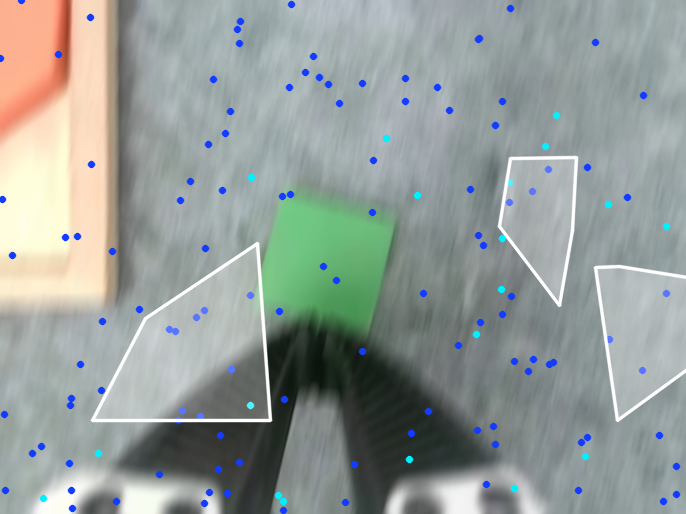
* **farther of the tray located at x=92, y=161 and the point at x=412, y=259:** point at x=412, y=259
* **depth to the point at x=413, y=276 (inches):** 6.0
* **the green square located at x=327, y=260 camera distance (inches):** 5.8
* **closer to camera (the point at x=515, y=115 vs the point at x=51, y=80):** point at x=51, y=80
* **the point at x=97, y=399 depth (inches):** 5.4
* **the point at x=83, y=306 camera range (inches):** 5.5
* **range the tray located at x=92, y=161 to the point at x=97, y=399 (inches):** 2.6
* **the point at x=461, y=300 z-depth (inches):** 6.1
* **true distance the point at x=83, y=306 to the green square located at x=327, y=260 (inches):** 2.8
